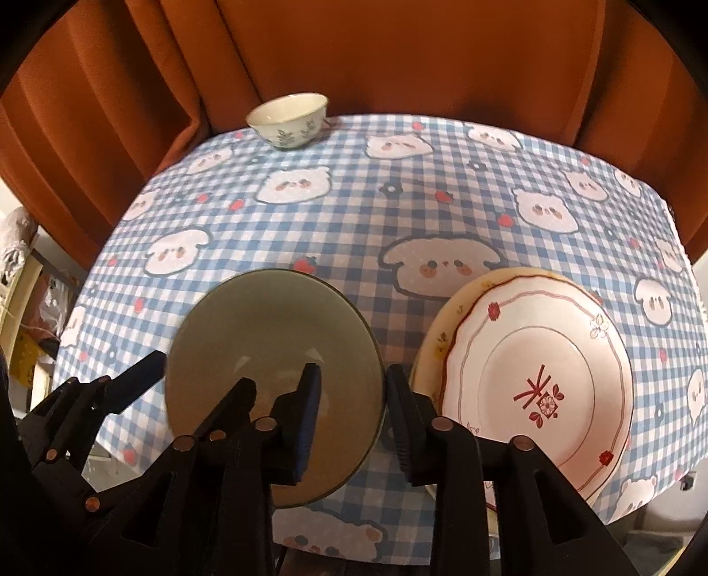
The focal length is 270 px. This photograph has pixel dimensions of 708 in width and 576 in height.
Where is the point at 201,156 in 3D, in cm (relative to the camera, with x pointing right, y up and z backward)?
(-28.9, 28.4, -41.2)

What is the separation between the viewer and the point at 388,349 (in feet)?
0.699

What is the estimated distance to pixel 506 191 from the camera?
0.948 feet

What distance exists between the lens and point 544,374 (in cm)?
16.2

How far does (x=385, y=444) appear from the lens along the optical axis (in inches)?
7.07

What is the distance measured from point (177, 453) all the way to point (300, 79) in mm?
510

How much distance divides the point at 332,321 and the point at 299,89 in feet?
1.466

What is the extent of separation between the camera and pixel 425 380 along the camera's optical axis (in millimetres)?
158

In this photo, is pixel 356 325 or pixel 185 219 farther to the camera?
pixel 185 219

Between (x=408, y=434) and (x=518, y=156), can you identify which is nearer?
(x=408, y=434)

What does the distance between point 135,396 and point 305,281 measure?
0.123 metres

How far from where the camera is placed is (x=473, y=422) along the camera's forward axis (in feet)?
0.476

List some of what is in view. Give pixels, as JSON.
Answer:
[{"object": "green bowl", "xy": [275, 389]}, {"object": "small white bowl", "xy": [288, 118]}]

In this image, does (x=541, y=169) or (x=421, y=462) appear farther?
(x=541, y=169)

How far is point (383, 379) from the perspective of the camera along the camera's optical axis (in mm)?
118

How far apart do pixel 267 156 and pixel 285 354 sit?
0.345m

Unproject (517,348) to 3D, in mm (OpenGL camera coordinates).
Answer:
(123, -32, -173)

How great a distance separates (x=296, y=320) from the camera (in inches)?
6.20
